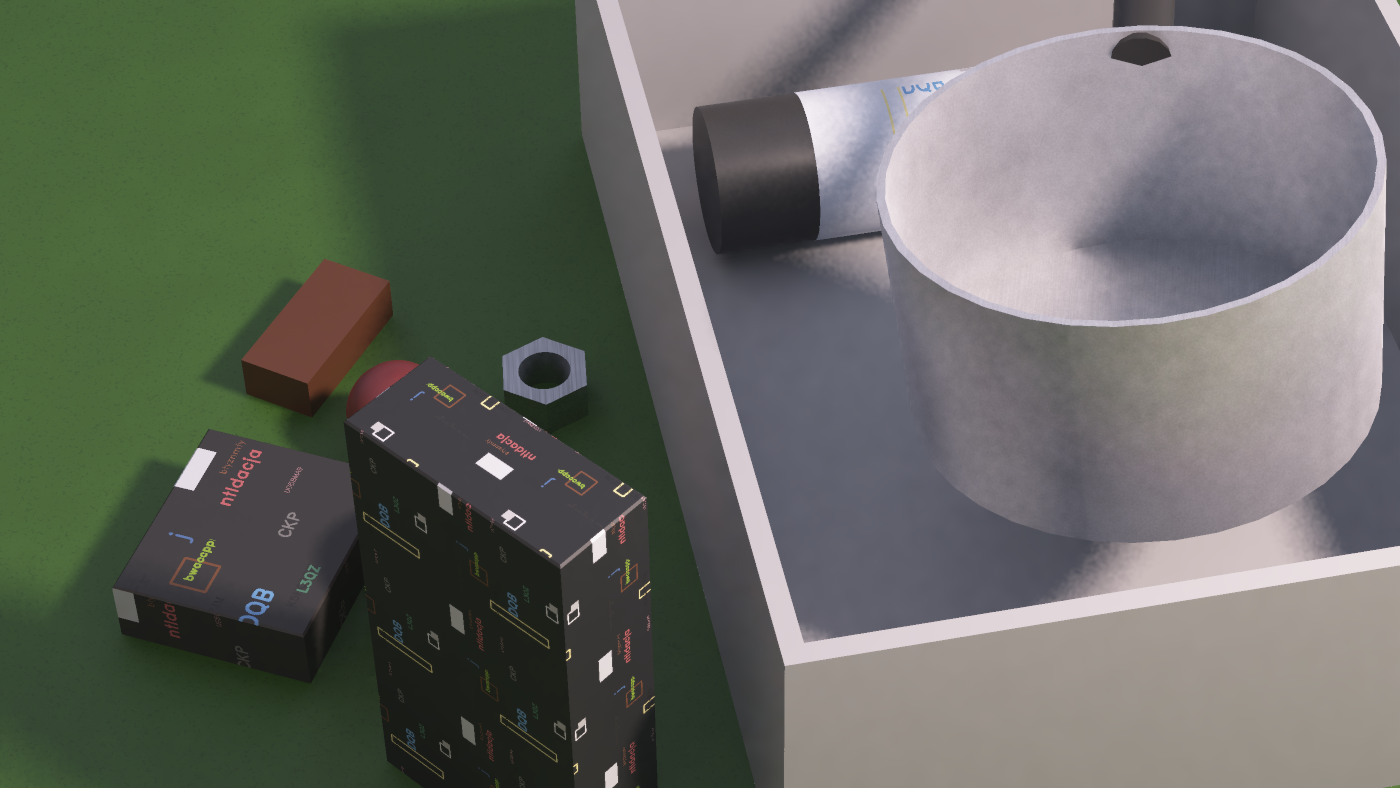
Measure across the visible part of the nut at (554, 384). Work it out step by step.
Actual size ≈ 3.2 cm
Endpoints: (504, 387), (586, 383)
Size in pixels = √((586 - 504)² + (387 - 383)²) = 82 px
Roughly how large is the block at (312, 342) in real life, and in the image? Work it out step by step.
Actual size ≈ 6.7 cm
Endpoints: (267, 400), (367, 273)
Size in pixels = √((367 - 267)² + (400 - 273)²) = 162 px
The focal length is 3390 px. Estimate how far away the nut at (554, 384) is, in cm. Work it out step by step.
Depth = focal length × actual size / size in pixels = 3390 × 3.2 / 82 = 132.3 cm
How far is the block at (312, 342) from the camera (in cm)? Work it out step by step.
Depth = focal length × actual size / size in pixels = 3390 × 6.7 / 162 = 140.2 cm
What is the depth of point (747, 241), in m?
1.350
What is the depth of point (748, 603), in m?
1.134
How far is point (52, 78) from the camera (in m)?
1.462
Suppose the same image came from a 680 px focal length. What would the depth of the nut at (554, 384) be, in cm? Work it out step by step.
Depth = focal length × actual size / size in pixels = 680 × 3.2 / 82 = 26.5 cm
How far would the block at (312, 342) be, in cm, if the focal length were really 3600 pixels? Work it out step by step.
Depth = focal length × actual size / size in pixels = 3600 × 6.7 / 162 = 148.9 cm
